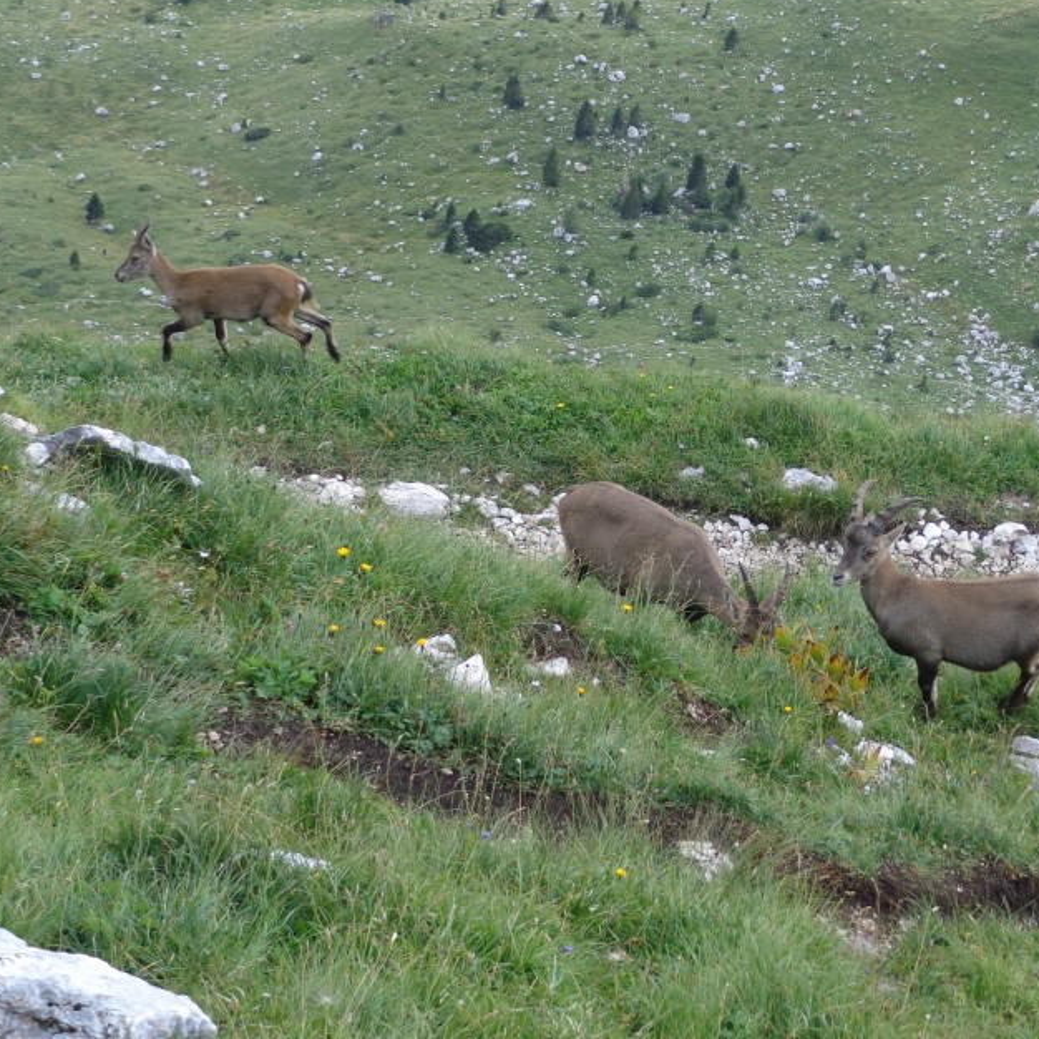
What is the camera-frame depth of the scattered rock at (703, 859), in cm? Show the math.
Edge pixels: (681, 840), (719, 875)
True size across the view ≈ 22.9 cm
Size in pixels = √((719 − 681)² + (875 − 840)²) = 52 px
Focal length ≈ 2780 px
Depth = focal length × true size ÷ size in pixels = 2780 × 22.9 ÷ 52 = 1224.3 cm
